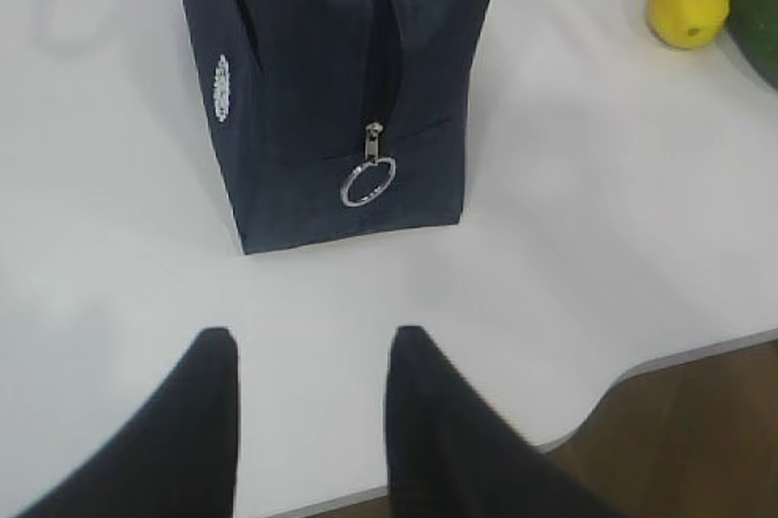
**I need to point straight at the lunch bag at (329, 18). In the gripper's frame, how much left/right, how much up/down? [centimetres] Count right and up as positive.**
(0.8, 2.7)

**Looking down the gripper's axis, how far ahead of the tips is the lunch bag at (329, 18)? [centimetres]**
20.2

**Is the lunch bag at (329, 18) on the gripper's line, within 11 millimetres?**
No.

